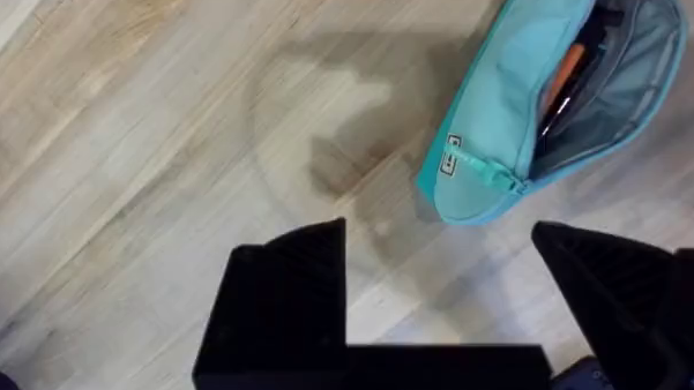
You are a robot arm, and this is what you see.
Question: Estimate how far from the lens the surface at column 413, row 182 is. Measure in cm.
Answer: 40

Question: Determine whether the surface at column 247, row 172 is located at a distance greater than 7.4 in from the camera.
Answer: Yes.

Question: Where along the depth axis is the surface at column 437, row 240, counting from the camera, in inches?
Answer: 16

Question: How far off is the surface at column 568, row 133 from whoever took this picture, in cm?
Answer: 34

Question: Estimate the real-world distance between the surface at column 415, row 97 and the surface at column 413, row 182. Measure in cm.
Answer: 8

